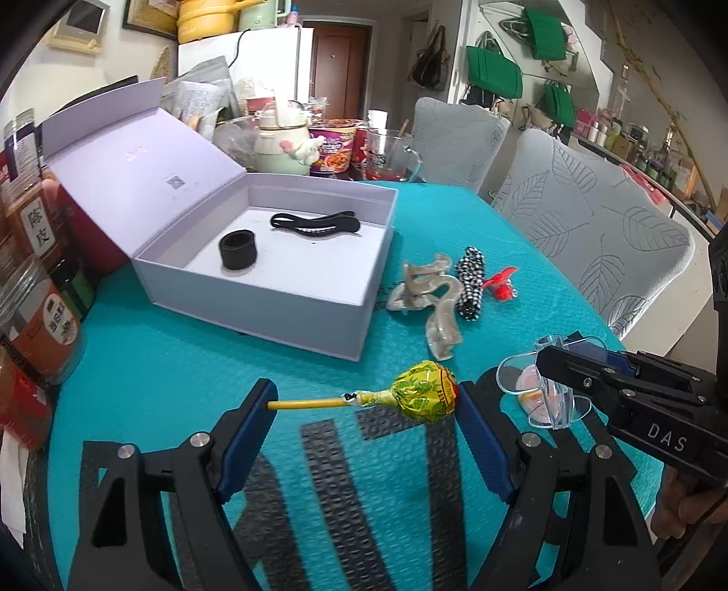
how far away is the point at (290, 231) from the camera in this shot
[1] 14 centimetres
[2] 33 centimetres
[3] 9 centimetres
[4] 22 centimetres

2

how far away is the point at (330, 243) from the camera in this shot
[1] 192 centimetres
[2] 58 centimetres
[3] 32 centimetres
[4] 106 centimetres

3

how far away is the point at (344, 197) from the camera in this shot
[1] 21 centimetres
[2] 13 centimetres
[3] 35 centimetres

3

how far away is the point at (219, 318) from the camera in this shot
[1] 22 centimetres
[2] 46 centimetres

1

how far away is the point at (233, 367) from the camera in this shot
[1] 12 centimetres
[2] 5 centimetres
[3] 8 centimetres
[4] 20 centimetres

4

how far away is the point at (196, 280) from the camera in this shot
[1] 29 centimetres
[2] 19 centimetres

2

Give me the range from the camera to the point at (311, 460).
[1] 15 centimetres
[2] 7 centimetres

1

